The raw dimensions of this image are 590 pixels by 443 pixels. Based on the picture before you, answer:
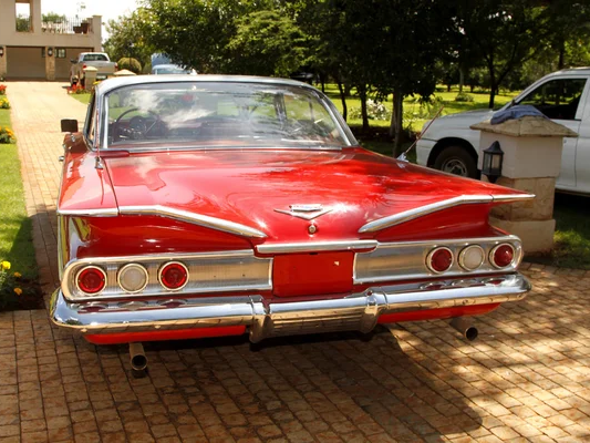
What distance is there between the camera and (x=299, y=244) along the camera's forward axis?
363cm

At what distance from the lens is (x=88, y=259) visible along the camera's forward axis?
3.46m

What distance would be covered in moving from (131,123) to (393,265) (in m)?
2.26

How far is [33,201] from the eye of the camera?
30.8ft

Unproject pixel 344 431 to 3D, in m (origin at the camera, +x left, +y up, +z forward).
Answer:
(-0.25, -1.07, 3.98)

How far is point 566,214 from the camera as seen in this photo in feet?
30.5

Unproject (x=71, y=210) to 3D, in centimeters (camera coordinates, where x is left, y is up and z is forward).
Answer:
(99, 5, 345)

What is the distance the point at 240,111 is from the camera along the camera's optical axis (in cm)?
544

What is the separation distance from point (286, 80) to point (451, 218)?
2407 millimetres

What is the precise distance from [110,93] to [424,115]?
16.1m

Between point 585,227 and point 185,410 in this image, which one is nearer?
point 185,410

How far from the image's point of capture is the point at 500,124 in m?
7.29

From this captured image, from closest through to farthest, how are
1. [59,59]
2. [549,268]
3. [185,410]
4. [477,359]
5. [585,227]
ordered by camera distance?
1. [185,410]
2. [477,359]
3. [549,268]
4. [585,227]
5. [59,59]

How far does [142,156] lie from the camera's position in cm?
481

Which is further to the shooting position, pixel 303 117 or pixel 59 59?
pixel 59 59

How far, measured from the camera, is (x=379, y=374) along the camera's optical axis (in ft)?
15.5

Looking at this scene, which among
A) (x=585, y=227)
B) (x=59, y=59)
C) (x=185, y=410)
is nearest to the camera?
(x=185, y=410)

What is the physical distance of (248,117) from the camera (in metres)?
5.45

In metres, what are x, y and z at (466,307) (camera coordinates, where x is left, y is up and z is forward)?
(-0.90, -0.45, 4.12)

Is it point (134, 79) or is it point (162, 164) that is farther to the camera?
point (134, 79)

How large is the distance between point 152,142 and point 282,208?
1654mm

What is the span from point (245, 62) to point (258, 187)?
16765mm

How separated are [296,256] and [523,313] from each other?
2848 mm
